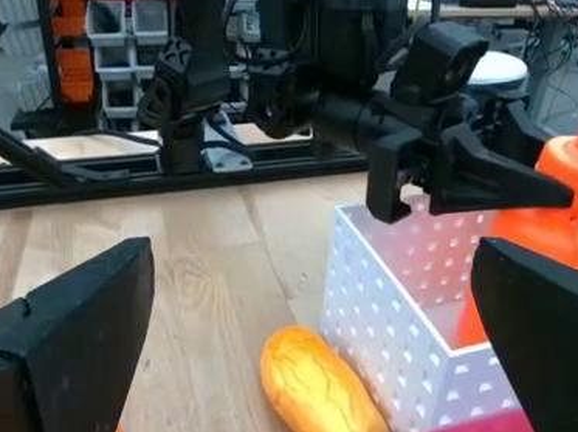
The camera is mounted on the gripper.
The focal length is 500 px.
- need to line the fingers up with the orange bottle @ (572, 234), which way, left or right?
= right
- By how much should the gripper move forward to bring its tips level with the orange bottle @ (572, 234) (cm)? Number only.
= 16.8
